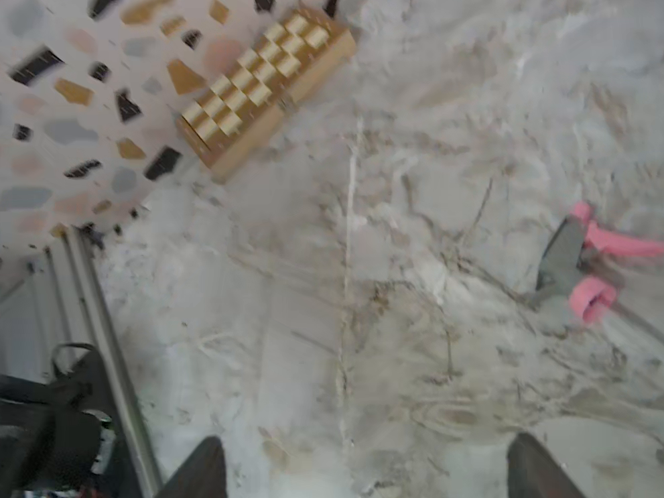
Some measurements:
Aligning the TCP with the pink-trigger nozzle at pixel x=586, y=265 requires a shift to the right.
The fingertips would draw level with the pink-trigger nozzle at pixel x=586, y=265 after a forward move of 9.3 inches.
